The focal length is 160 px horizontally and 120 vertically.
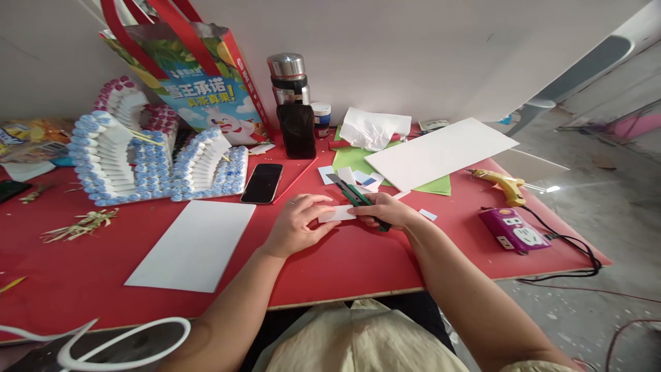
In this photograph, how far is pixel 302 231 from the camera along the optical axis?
0.245 metres

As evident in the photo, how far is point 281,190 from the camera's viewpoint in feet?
1.237

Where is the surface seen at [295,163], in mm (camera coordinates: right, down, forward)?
(-91, -81, 432)

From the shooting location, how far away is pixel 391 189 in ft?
1.255

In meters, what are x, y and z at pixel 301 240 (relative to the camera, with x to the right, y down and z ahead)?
(-0.042, 0.111, 0.247)

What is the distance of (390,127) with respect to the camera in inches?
18.31

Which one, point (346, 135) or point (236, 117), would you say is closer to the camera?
point (236, 117)

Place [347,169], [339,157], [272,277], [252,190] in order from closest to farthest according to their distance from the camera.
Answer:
[272,277]
[347,169]
[339,157]
[252,190]

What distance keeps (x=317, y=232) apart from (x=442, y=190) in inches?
12.78

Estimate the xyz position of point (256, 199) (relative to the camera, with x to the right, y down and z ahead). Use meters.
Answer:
(-0.296, 0.072, 0.648)

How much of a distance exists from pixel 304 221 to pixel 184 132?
0.559 m

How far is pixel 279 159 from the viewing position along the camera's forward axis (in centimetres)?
44.1

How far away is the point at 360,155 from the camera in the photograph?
45.6 centimetres

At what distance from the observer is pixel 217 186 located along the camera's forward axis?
1.177 ft

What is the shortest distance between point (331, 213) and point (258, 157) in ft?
0.989

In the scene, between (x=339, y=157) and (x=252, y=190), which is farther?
(x=252, y=190)

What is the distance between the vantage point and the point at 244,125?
0.393 m

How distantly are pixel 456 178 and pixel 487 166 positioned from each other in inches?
5.03

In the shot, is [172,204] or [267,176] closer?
[172,204]

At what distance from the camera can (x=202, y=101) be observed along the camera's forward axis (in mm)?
326

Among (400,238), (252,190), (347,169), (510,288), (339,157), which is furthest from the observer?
(510,288)

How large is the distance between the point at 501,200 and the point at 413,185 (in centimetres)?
21.1

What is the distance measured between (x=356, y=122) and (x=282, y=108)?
204mm
